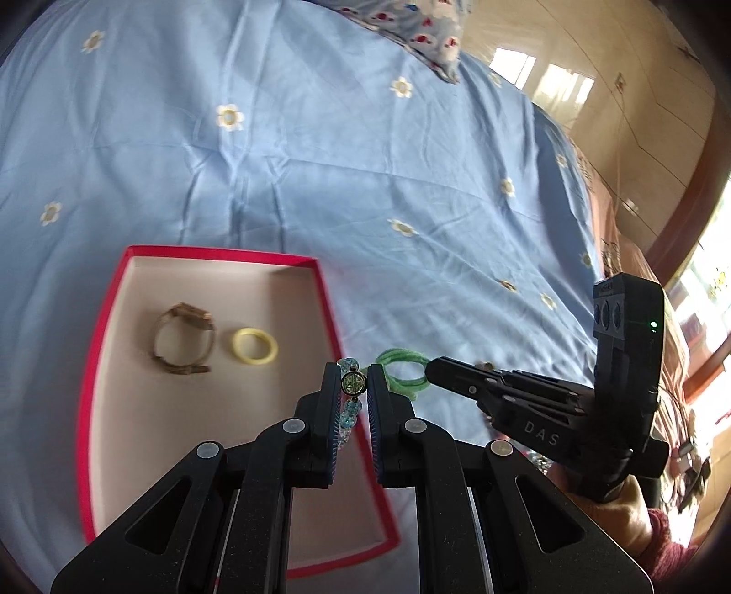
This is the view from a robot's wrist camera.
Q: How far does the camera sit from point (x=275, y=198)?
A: Approx. 38.5 cm.
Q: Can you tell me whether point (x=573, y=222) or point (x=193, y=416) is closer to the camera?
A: Point (x=193, y=416).
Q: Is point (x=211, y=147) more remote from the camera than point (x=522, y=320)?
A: No.
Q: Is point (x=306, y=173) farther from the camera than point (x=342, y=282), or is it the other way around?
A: Point (x=306, y=173).
